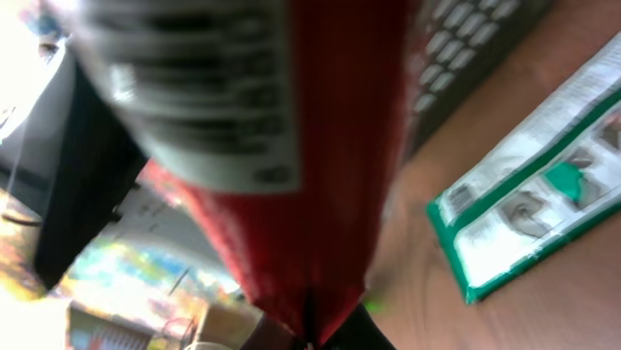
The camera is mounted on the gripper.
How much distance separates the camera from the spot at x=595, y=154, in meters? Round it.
Somewhere near 0.25 meters.
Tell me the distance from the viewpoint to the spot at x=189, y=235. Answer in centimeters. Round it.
It's about 39 centimeters away.
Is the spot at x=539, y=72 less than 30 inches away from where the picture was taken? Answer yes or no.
yes
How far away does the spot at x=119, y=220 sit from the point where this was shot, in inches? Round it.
The depth is 14 inches.
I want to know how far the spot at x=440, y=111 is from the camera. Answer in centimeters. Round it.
Roughly 46 centimeters.
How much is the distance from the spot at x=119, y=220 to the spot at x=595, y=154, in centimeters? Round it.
Roughly 45 centimeters.
